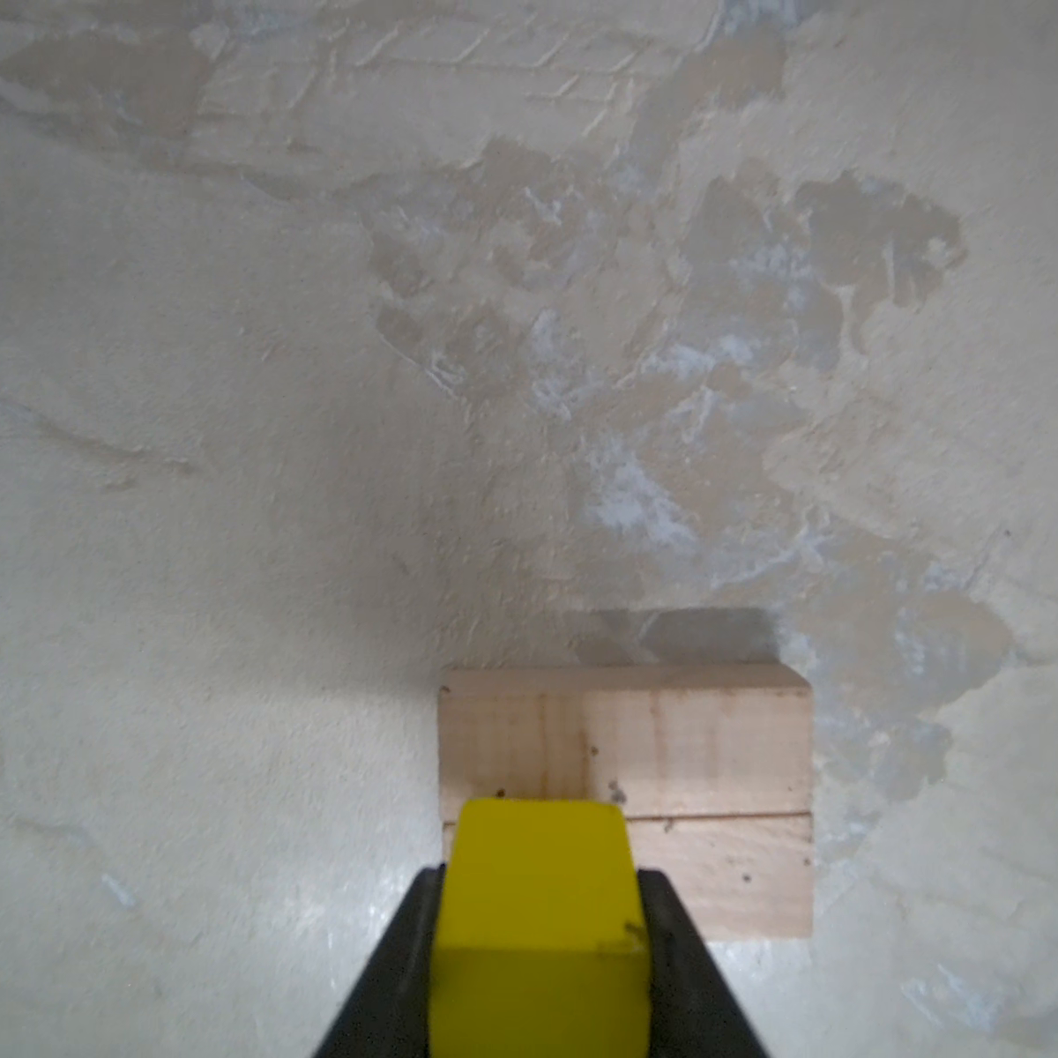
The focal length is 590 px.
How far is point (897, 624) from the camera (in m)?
0.133
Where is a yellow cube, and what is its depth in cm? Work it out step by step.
Position in the image: (543, 957)
Edge pixels: (435, 928), (644, 928)
Apparent size = 644 - 435 = 209 px
Real size ≈ 2.8 cm
Depth = focal length * real size / apparent size = 590 * 2.8 / 209 = 7.9 cm
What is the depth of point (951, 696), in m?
0.134
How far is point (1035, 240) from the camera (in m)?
0.129
